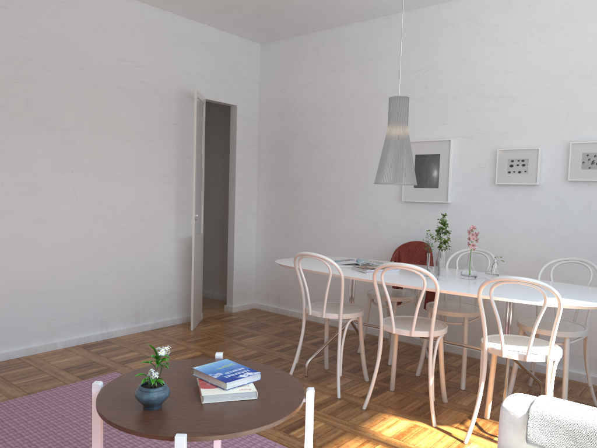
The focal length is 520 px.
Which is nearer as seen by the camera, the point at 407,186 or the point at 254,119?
the point at 407,186

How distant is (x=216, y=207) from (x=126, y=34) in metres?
2.32

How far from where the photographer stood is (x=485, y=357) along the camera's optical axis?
8.92 ft

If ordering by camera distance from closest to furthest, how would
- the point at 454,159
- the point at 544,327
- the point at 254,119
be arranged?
the point at 544,327 < the point at 454,159 < the point at 254,119

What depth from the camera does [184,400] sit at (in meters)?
1.50

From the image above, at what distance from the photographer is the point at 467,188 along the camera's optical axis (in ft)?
13.8

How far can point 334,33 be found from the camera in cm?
500

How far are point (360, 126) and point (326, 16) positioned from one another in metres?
1.03

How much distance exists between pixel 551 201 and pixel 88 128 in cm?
364

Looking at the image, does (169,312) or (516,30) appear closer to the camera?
(516,30)

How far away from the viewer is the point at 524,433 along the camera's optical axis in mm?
1694

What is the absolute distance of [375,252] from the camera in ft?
15.7

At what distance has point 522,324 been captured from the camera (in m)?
3.24

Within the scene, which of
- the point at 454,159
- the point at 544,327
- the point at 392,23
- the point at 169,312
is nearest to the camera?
the point at 544,327

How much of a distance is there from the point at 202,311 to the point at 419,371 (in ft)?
8.76

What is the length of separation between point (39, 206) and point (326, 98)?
277 cm

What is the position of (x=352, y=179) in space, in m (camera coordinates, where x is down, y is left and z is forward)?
(-0.51, -0.51, 4.93)

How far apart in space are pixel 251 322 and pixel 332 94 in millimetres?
2383

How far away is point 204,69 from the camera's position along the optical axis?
5068mm

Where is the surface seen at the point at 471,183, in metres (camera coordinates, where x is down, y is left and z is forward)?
(-0.40, -1.41, 4.19)

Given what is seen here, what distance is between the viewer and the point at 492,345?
2.75m

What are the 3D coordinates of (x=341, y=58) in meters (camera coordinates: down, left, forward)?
(-1.67, -0.41, 4.96)
